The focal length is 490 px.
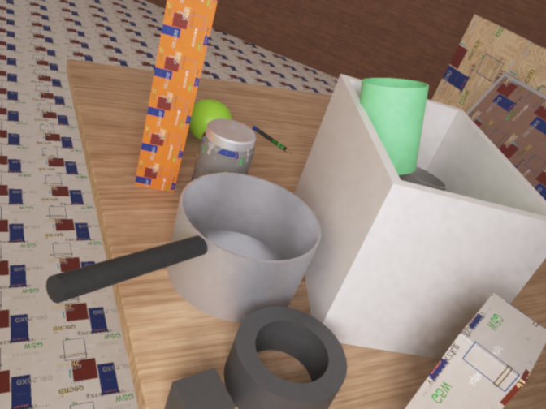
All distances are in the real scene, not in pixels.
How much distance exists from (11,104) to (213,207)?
1693mm

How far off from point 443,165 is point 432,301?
268 mm

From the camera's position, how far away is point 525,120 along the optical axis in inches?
45.24

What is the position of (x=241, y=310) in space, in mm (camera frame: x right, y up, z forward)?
(-35, -118, 551)

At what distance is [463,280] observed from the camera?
0.535 m

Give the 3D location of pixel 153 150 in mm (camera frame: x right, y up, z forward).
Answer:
(-165, 75, 691)

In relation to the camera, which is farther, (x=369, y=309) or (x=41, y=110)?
(x=41, y=110)

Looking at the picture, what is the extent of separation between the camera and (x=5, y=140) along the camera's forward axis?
1.775 meters

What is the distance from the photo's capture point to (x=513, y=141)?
3.777 feet

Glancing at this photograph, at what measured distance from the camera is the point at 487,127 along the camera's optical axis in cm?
120.4

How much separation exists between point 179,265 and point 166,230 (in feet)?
0.367

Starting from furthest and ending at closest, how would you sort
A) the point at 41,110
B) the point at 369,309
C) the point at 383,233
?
the point at 41,110, the point at 369,309, the point at 383,233

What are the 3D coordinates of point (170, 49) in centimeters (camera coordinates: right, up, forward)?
(-12.7, 19.2, 61.3)

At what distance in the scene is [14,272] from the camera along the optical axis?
130.9cm

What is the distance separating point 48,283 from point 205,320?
20.7cm

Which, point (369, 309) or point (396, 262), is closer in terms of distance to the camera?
point (396, 262)

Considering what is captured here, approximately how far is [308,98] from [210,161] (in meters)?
0.636

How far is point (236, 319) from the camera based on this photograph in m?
0.558

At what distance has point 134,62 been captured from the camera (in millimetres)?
2728

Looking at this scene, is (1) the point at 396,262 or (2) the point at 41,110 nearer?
(1) the point at 396,262

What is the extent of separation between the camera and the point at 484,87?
4.341ft

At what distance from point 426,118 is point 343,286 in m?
0.341

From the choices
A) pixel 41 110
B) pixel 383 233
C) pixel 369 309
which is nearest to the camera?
pixel 383 233
